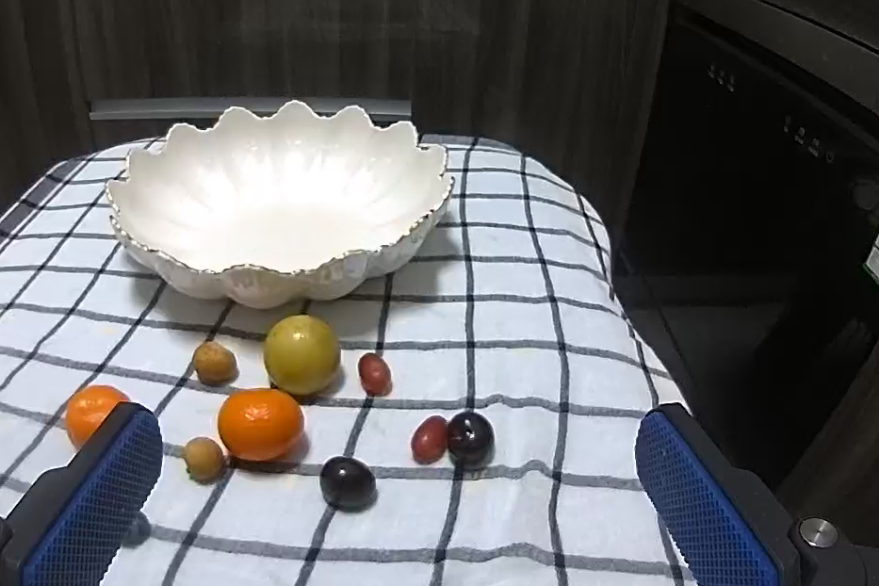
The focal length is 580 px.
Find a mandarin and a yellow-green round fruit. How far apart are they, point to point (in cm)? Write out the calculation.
Mandarin: at (260, 424), depth ≈ 28.2 cm
Yellow-green round fruit: at (302, 355), depth ≈ 32.9 cm
Gap across the image ≈ 3.1 cm
Depth gap = 32.9 - 28.2 = 4.7 cm
Straight-line distance = √(gap across the image² + depth gap²) = √(3.1² + 4.7²) = 5.6 cm
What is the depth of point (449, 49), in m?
0.888
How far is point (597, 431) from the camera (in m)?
0.313
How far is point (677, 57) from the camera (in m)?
0.777
